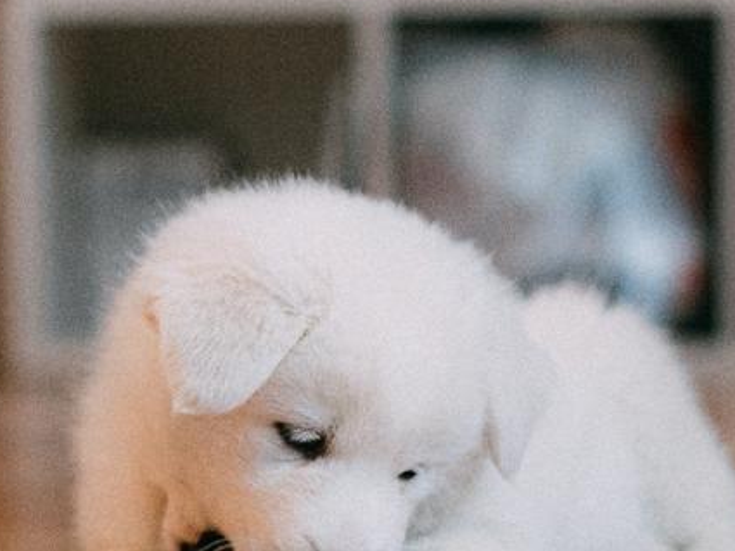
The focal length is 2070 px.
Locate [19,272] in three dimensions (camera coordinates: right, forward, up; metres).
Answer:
(-0.76, 4.58, 0.01)

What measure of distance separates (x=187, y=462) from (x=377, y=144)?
3165 millimetres

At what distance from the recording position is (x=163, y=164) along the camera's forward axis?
4714 millimetres

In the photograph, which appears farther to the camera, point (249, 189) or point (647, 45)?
point (647, 45)

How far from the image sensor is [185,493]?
1.40 m

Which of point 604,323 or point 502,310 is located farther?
point 604,323

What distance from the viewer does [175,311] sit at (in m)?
1.30

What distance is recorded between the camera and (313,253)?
1.36 meters

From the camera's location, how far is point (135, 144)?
4.81 m

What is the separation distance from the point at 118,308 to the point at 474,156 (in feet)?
9.93

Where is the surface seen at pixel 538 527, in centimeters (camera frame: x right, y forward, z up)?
(12, 148, -18)

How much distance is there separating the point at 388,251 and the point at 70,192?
11.1ft

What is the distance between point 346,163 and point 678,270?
778mm

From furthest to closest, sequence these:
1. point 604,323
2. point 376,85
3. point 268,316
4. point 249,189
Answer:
point 376,85 > point 604,323 > point 249,189 > point 268,316

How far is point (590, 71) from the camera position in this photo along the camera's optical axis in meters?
4.54

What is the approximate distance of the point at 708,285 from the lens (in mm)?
4456

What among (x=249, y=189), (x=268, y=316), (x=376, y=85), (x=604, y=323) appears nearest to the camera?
(x=268, y=316)

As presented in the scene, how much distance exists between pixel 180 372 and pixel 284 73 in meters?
3.64

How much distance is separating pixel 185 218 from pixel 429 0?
3016 mm

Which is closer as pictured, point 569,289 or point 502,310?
point 502,310

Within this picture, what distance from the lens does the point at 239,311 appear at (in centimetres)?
128

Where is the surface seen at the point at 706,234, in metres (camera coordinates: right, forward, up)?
(0.74, 4.46, 0.09)

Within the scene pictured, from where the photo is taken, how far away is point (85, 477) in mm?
1539
